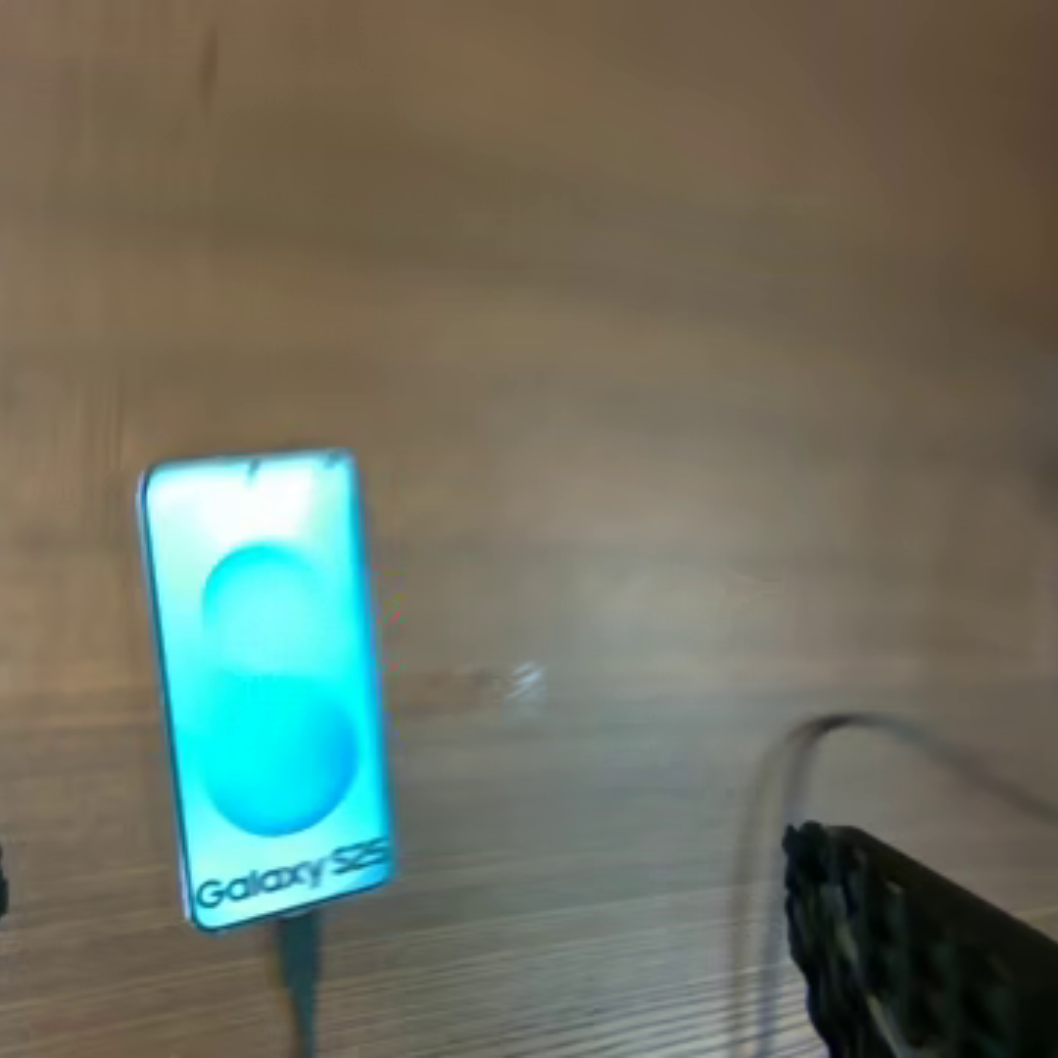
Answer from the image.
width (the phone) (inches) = 2.7
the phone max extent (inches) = 5.7
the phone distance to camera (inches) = 11.8
